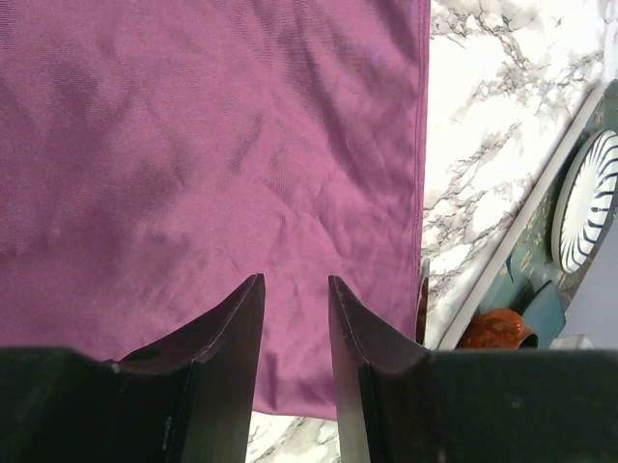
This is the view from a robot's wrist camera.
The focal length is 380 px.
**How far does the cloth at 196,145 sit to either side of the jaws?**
Left by 4.9 cm.

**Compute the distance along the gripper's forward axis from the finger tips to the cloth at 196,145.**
~7.0 cm.

